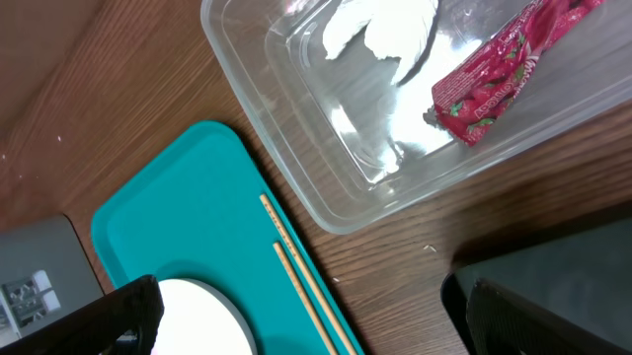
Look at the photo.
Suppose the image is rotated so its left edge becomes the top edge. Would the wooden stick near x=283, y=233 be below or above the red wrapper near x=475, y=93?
Above.

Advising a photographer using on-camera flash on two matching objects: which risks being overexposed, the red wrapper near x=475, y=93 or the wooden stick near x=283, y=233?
The red wrapper.

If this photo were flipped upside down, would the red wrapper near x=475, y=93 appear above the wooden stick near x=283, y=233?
No.

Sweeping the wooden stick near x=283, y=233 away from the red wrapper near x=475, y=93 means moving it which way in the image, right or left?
Left.

